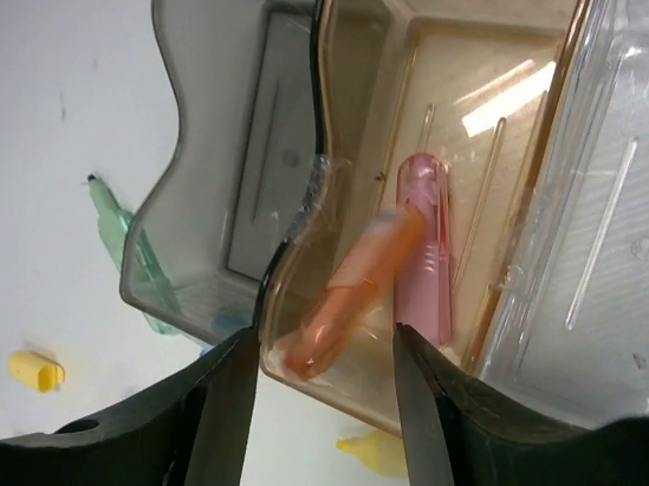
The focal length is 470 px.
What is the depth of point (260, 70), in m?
0.25
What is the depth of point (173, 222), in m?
0.23
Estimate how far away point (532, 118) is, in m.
0.19
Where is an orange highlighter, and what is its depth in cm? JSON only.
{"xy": [393, 237], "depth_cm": 19.5}
